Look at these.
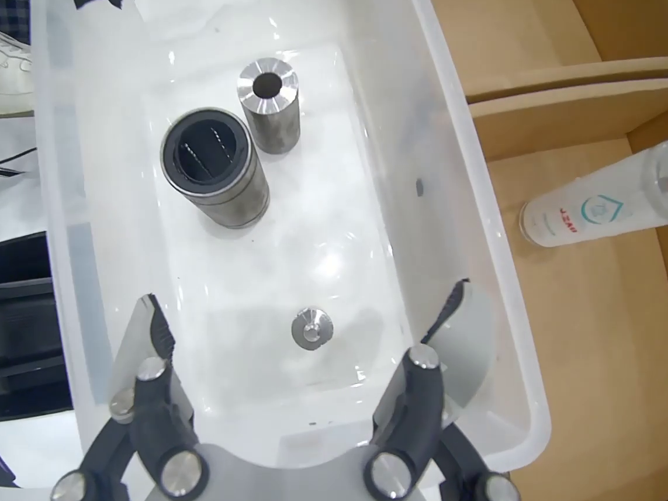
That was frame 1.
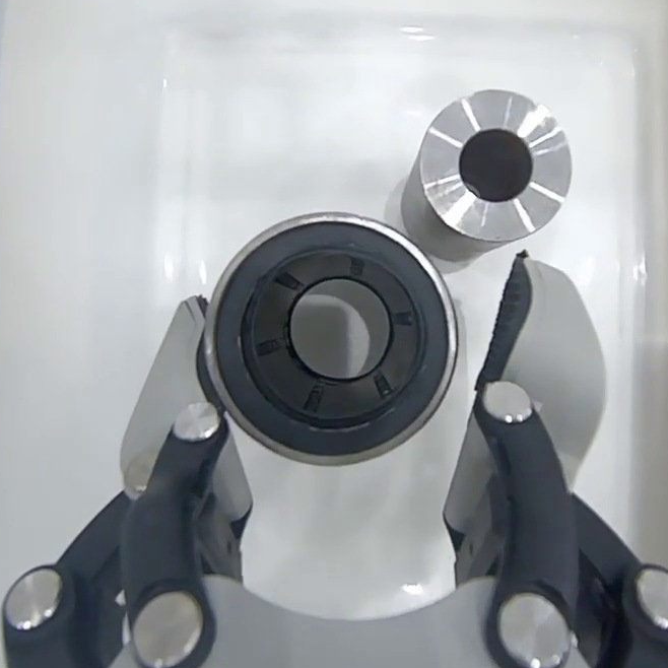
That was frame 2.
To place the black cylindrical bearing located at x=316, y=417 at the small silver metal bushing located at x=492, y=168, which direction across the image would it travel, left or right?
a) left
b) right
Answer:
b)
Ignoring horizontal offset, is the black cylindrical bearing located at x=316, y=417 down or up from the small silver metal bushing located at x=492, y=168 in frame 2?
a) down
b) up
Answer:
a)
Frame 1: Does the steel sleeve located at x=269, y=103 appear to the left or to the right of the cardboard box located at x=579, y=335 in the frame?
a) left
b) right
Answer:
a)
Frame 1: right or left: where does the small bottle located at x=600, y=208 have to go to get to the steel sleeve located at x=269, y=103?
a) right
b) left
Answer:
b)
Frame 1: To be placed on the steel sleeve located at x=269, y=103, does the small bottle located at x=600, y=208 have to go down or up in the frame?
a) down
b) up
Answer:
b)
